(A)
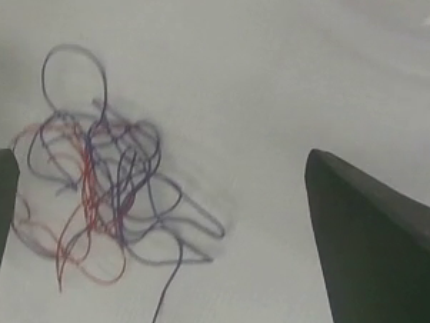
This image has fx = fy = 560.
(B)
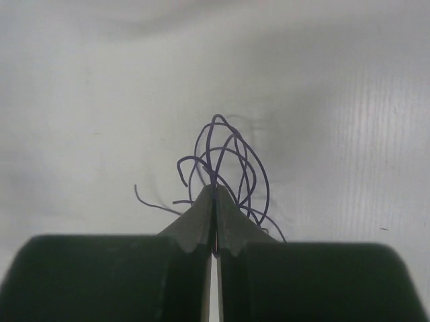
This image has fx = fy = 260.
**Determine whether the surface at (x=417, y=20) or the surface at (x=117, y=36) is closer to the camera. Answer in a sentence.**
The closer one is the surface at (x=417, y=20).

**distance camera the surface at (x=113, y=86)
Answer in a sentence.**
It's 0.275 m away.

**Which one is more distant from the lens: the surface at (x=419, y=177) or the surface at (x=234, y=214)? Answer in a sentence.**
That would be the surface at (x=419, y=177).

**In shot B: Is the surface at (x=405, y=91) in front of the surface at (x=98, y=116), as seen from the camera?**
yep

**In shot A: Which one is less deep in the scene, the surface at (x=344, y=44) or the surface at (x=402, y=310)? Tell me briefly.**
Should be the surface at (x=402, y=310).

